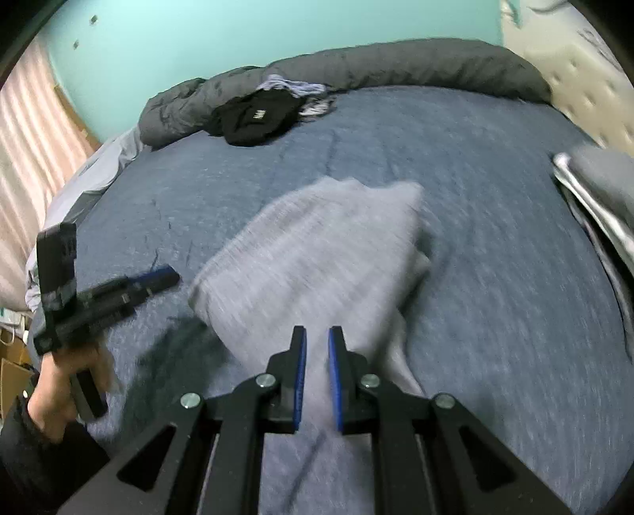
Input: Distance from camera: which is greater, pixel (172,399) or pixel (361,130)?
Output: Pixel (361,130).
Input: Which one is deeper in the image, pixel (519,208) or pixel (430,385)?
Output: Pixel (519,208).
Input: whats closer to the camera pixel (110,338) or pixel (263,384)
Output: Pixel (263,384).
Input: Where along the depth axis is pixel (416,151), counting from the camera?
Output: Around 403 millimeters.
